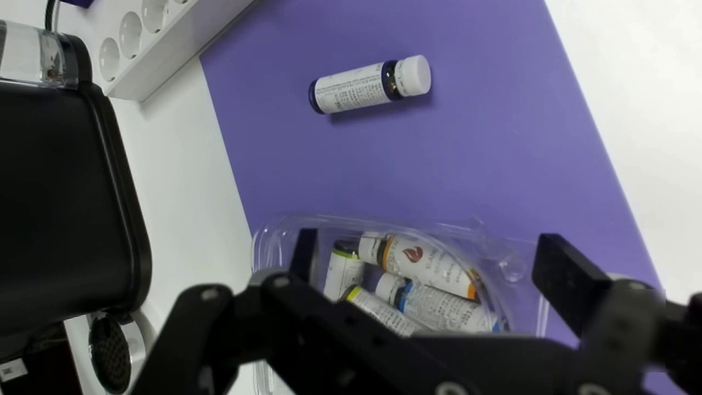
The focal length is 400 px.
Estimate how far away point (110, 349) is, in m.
0.435
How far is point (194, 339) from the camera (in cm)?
9.1
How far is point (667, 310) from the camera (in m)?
0.113
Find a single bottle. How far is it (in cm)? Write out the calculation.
Location: (371, 84)
Endpoints: (309, 99), (431, 72)
Apparent size = √((431 - 309)² + (99 - 72)²) = 125 px
Real size ≈ 8.1 cm
Depth = focal length × real size / apparent size = 400 × 8.1 / 125 = 25.9 cm
